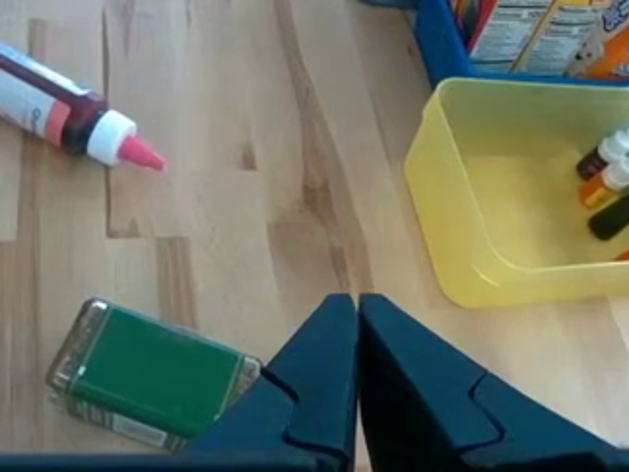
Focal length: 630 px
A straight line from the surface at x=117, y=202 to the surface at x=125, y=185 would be 12 millimeters long.
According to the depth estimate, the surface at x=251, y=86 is 410 millimeters from the camera.
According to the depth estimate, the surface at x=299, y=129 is 404 millimeters from the camera.
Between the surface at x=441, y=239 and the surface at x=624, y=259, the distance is 139 millimeters.
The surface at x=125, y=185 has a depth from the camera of 348 millimeters.
